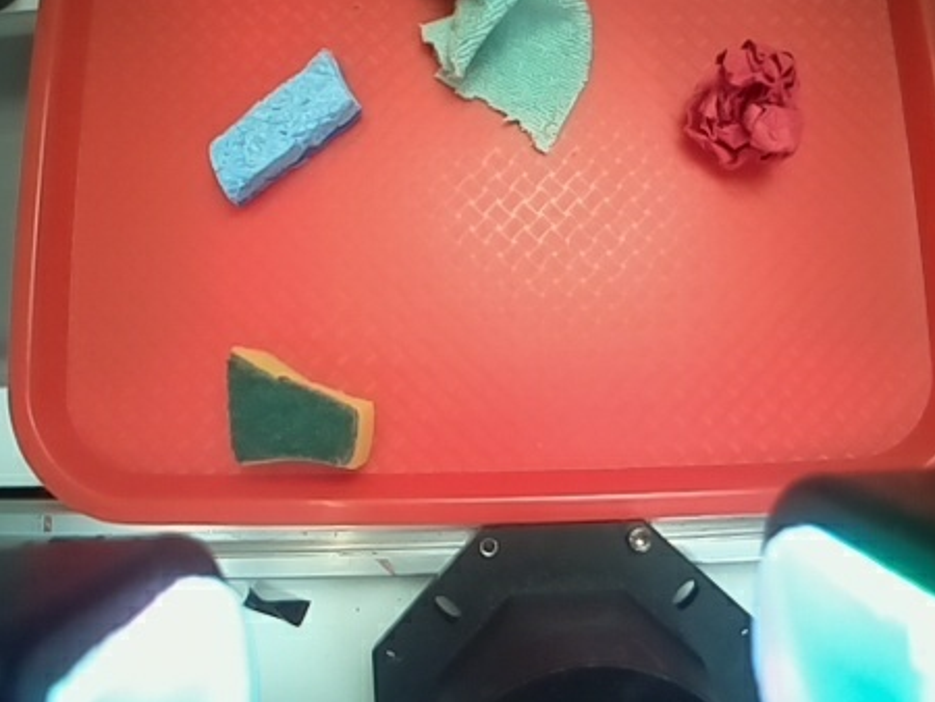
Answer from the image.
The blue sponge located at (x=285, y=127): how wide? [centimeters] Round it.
Something like 3 centimeters.
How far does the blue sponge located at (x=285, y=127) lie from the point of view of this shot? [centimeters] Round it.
About 27 centimeters from the camera.
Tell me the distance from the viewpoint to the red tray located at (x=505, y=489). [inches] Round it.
It's about 11 inches away.
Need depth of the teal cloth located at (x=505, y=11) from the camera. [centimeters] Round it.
Estimated at 28 centimeters.
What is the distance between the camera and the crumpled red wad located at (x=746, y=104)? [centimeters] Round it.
Estimated at 27 centimeters.
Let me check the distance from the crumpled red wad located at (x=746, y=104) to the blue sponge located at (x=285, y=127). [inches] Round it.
They're about 7 inches apart.
